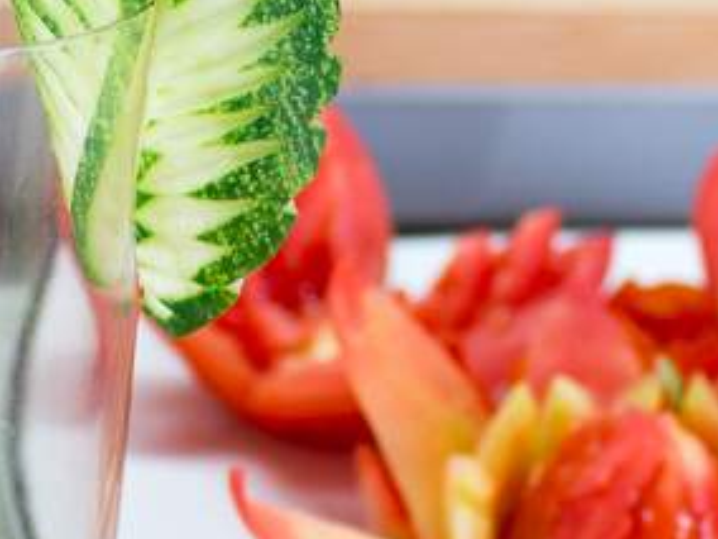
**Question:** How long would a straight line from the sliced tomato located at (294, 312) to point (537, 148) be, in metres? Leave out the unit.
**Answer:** 0.287

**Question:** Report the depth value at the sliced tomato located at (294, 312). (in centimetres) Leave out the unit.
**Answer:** 55.8

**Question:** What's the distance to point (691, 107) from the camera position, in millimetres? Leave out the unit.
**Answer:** 845

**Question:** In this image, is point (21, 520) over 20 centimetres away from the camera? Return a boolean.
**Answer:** True

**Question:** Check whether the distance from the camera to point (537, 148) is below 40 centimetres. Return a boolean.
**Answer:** False

